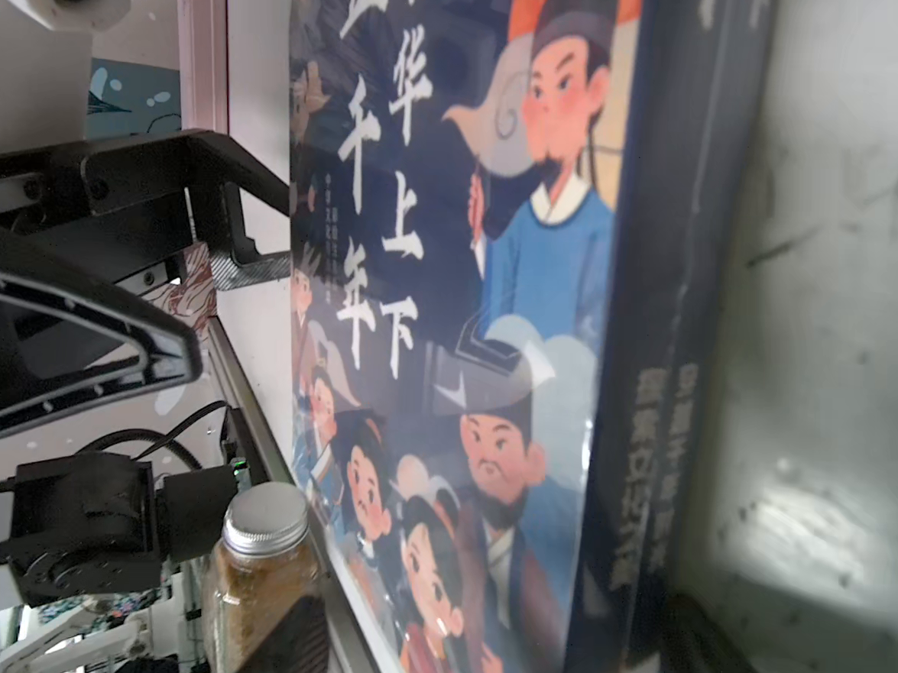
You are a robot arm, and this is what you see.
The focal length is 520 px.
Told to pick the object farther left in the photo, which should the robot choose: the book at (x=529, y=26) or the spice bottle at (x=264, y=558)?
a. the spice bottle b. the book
a.
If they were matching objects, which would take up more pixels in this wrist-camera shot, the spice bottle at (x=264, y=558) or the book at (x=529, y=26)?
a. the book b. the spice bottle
a.
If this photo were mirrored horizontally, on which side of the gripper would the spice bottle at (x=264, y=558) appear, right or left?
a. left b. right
b.
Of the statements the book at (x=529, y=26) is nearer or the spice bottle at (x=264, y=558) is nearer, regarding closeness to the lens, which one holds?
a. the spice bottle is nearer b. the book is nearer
b.
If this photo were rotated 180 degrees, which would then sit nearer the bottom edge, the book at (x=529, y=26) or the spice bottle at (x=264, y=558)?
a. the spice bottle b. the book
b.
